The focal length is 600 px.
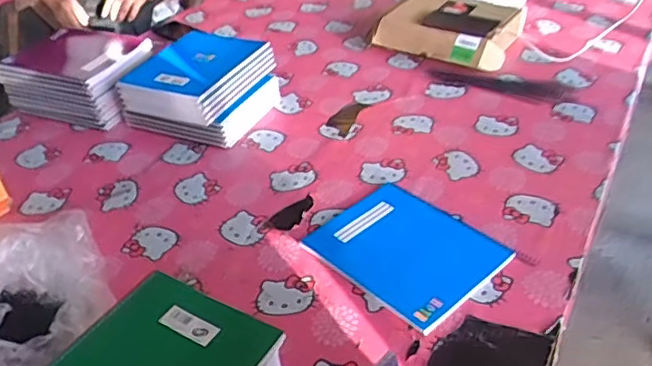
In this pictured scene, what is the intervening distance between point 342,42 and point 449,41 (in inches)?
12.42

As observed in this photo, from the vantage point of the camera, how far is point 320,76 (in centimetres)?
149.8

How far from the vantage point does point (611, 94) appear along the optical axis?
134.2 centimetres

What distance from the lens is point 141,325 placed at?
2.307 ft

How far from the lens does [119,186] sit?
3.679 ft

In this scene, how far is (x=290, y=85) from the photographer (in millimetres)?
1426

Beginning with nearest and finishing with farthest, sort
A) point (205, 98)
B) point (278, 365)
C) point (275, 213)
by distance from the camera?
point (278, 365) < point (275, 213) < point (205, 98)

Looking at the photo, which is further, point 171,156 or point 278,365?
point 171,156

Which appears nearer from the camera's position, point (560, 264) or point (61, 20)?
point (560, 264)

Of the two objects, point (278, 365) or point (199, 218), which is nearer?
point (278, 365)

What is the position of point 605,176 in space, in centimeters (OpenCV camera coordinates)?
(49.9, -1.2, 107.8)

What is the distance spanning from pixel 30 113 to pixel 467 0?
1.205 metres

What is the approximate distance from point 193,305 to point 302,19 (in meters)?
1.231

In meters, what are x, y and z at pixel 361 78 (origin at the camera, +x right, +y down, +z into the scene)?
(0.087, -0.255, 1.473)

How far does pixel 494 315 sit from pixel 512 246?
0.148 meters

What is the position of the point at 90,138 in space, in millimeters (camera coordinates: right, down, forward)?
(-500, -94, 1282)

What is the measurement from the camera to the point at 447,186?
108.3cm

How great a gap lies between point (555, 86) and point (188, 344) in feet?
3.553

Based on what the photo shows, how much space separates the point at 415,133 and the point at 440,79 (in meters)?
0.257

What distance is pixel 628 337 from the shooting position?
77.02 inches

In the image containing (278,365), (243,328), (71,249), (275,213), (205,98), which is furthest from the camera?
(205,98)

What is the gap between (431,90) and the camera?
1400 millimetres

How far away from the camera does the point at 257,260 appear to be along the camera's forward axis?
94.7cm
